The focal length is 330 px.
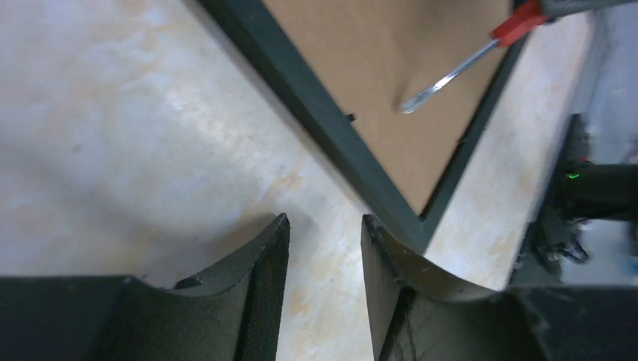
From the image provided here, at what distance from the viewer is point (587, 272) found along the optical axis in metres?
0.460

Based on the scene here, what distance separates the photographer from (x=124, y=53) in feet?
0.369

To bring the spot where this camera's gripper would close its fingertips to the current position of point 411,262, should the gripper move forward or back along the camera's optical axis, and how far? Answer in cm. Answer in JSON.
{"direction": "back", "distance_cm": 5.8}

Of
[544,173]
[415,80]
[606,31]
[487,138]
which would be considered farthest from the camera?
[606,31]

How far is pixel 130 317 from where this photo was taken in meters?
0.036

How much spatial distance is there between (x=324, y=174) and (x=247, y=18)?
0.261 feet

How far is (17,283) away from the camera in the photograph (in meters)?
0.035

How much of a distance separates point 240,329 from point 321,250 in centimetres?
10.3

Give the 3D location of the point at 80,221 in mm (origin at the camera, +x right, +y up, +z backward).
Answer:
(-81, -14, -106)

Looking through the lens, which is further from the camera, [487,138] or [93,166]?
[487,138]

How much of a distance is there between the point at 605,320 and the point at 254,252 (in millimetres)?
82

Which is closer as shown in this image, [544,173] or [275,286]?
[275,286]

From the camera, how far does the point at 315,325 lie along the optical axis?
16.8 centimetres

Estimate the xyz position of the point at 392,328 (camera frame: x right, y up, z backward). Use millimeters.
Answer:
(16, -35, -76)

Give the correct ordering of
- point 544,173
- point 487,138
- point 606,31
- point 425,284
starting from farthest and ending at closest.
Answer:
point 606,31, point 544,173, point 487,138, point 425,284

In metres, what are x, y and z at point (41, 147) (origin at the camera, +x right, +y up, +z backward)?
(-0.088, 0.010, -0.100)

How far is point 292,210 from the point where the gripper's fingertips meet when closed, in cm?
1.8

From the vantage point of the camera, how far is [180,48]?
0.124 meters

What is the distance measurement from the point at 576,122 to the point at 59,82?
49.5 centimetres

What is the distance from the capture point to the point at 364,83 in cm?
17.2

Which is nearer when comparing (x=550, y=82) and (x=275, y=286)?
(x=275, y=286)

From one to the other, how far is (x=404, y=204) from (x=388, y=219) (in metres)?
0.014

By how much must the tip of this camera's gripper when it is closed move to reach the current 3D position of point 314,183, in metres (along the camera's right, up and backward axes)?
(-0.005, 0.018, -0.015)

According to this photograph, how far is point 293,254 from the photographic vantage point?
0.519 feet

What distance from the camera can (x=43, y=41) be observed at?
0.326 ft

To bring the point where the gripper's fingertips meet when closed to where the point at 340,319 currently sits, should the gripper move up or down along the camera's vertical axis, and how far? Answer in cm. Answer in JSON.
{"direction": "down", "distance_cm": 5.7}

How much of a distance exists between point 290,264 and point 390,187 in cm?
6.9
